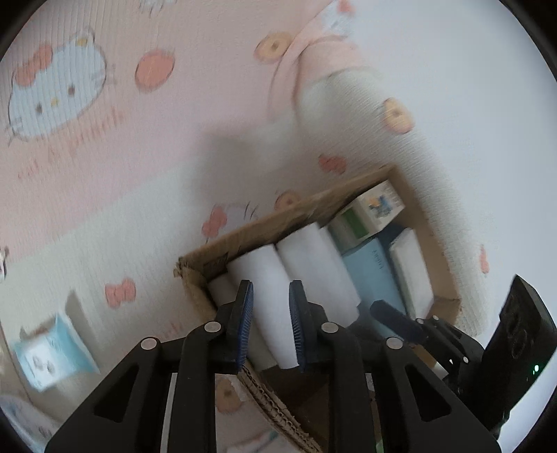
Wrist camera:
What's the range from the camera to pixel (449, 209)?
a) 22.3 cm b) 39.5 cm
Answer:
a
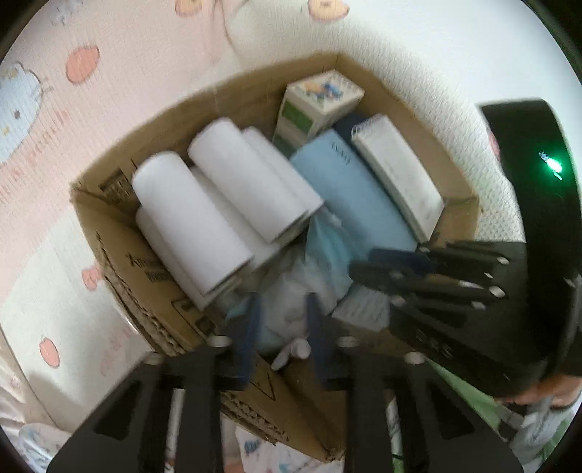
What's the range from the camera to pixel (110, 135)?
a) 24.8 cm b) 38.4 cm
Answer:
a
